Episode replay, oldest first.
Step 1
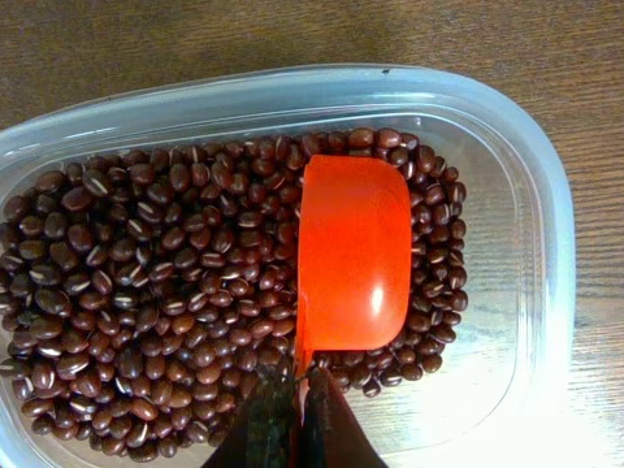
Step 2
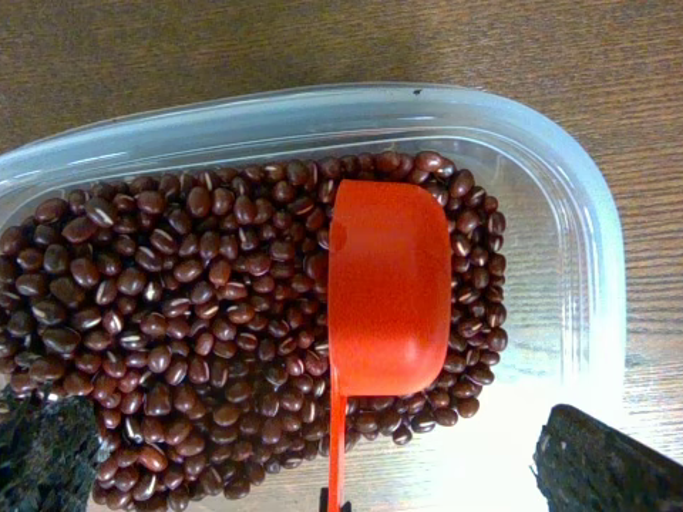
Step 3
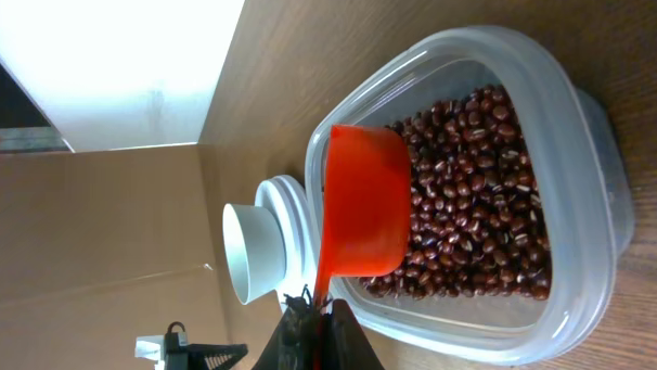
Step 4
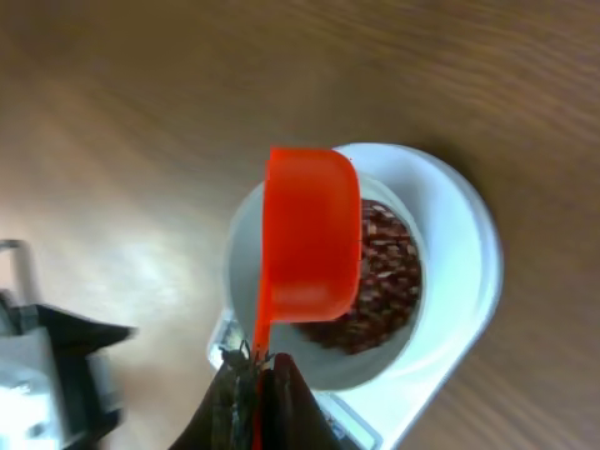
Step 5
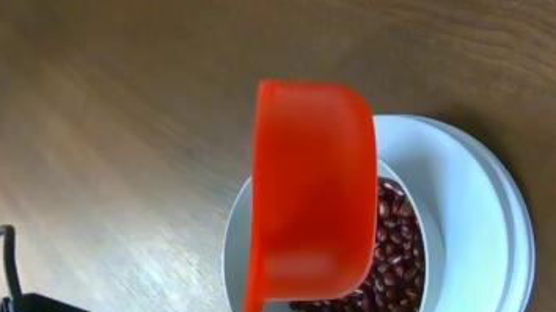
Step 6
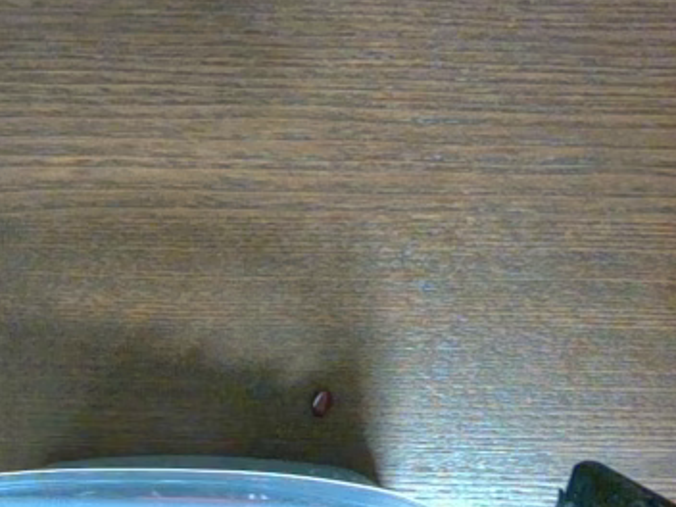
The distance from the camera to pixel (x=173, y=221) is 0.194 metres.
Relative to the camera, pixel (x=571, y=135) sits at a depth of 0.205 metres.
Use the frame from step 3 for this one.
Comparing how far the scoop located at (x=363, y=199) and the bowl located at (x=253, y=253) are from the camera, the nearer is the scoop.
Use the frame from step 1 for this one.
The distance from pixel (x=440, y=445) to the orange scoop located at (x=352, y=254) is 0.142 metres.
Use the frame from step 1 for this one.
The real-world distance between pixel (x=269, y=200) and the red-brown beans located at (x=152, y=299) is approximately 0.044 metres.
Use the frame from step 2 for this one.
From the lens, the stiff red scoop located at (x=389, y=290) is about 0.105 metres away.
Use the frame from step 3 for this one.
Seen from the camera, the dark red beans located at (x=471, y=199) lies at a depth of 0.164 metres.
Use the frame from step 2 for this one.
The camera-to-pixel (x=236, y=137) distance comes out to 0.096 metres.
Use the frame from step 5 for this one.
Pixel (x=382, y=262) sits 0.265 metres from the camera.
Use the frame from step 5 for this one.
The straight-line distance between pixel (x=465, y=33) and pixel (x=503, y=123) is 0.060 metres.
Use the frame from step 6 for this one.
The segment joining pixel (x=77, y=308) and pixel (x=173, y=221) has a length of 0.042 metres.
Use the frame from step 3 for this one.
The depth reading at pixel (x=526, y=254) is 0.146 metres.
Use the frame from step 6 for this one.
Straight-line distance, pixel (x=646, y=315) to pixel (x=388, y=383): 0.085 metres.
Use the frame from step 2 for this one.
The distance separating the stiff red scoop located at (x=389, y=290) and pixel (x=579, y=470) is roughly 0.049 metres.
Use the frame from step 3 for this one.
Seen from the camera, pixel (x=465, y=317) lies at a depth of 0.146 metres.
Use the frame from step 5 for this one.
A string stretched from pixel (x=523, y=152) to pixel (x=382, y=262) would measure 0.095 metres.
